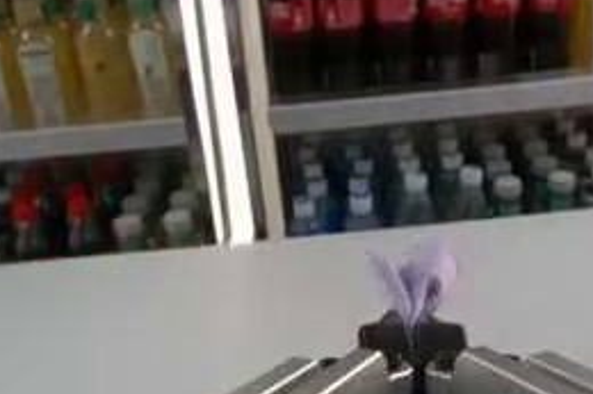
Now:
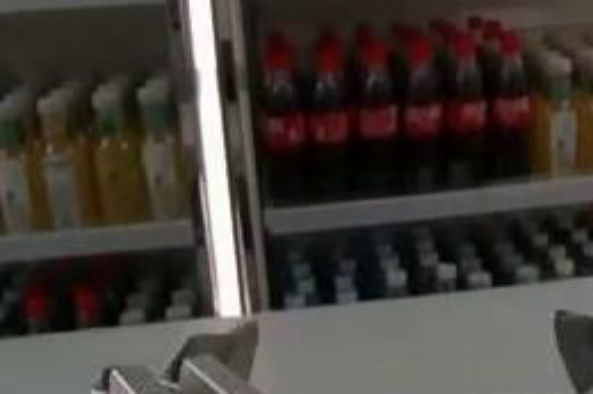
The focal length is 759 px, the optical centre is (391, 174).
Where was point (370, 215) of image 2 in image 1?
[388, 112]
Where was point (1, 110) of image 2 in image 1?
out of view
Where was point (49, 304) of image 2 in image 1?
[40, 206]
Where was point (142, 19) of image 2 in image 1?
out of view
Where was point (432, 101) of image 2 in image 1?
out of view
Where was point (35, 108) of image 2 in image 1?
out of view
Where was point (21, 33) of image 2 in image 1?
out of view
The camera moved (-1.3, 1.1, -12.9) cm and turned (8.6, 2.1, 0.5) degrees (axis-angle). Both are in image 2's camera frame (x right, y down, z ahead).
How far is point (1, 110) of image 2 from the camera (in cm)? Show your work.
Match in image 1: out of view, so can't triangulate
Depth by eye ≈ 110.1 cm
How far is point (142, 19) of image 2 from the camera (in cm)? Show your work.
Match in image 1: out of view, so can't triangulate
Depth by eye ≈ 140.8 cm
